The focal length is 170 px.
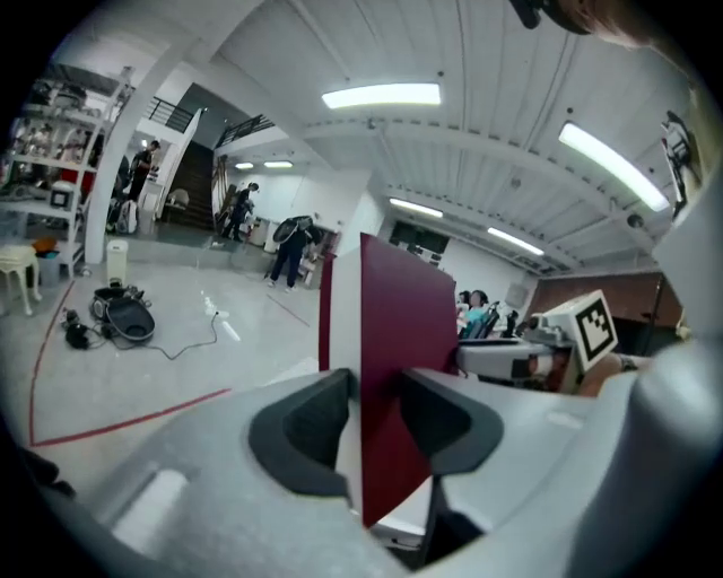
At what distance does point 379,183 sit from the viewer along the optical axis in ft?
11.796

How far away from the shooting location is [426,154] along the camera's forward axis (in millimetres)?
2152

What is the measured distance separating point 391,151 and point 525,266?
4517 mm

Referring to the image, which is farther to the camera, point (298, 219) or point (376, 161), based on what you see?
point (376, 161)

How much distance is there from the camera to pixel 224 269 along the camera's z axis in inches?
91.16

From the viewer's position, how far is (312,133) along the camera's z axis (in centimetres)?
222.8

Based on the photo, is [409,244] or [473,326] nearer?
[473,326]

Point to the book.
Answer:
(394, 361)

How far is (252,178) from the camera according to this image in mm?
4450

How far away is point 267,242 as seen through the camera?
3.714 metres

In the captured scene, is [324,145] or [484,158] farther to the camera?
[324,145]

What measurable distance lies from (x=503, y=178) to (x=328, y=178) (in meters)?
3.492

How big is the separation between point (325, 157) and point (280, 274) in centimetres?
265.3

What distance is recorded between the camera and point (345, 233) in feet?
11.192

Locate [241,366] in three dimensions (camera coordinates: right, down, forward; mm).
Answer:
(-925, 571, 985)

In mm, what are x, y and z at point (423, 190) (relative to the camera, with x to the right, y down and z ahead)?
(1146, -2114, 3349)

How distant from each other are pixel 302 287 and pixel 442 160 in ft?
10.896

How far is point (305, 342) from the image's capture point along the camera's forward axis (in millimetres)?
1644
